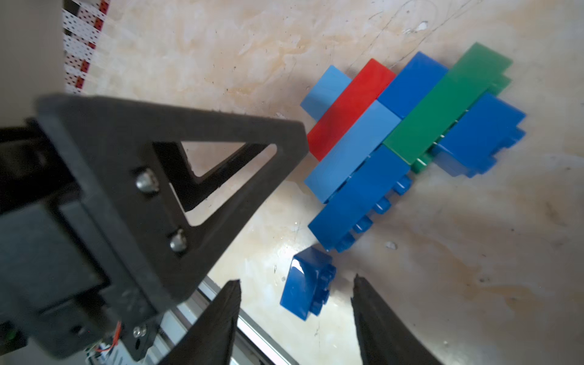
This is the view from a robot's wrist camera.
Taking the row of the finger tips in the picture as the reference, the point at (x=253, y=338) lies below it.
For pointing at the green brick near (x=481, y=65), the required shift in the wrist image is up.
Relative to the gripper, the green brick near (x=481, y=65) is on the right.
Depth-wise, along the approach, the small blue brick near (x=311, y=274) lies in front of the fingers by 2.3 cm.
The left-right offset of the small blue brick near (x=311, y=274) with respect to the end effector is 1.0 cm right.
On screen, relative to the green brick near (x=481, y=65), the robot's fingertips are lower.
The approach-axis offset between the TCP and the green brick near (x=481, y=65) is 5.1 cm.
